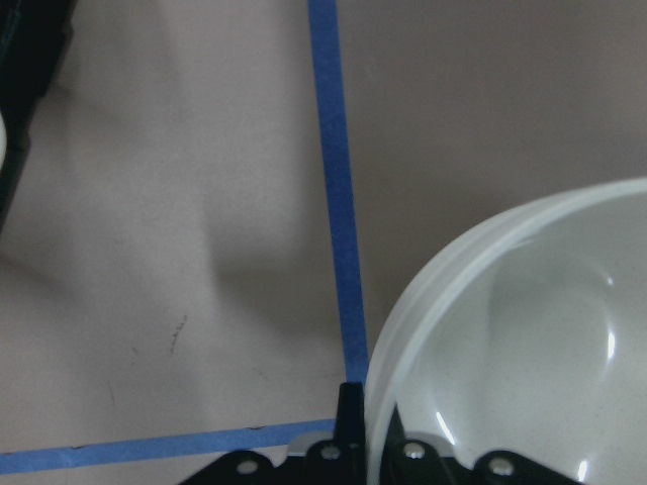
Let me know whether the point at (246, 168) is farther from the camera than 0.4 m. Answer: Nope.
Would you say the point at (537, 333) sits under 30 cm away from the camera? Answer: Yep.
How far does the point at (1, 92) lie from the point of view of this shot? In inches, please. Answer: 5.9 in.
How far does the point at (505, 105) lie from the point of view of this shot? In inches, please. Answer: 6.9 in.
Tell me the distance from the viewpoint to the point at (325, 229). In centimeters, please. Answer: 18.2 cm.
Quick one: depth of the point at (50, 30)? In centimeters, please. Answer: 15.6 cm.
